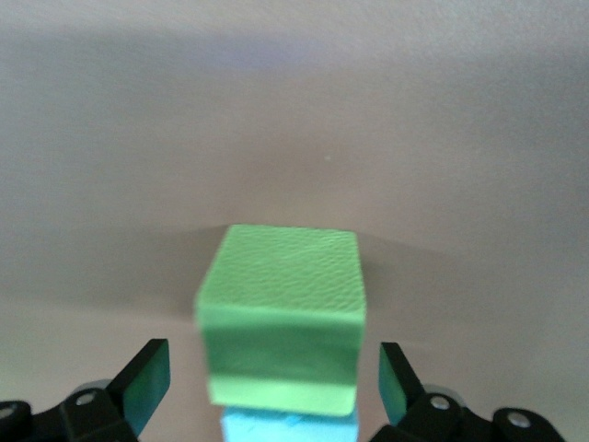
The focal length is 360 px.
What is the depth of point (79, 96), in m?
0.152
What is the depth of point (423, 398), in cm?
10.9
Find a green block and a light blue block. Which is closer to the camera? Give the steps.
Green block: at (281, 299), depth ≈ 12.4 cm
Light blue block: at (287, 428), depth ≈ 15.3 cm
Depths: 12.4 < 15.3
Answer: green block
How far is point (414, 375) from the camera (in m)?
0.122
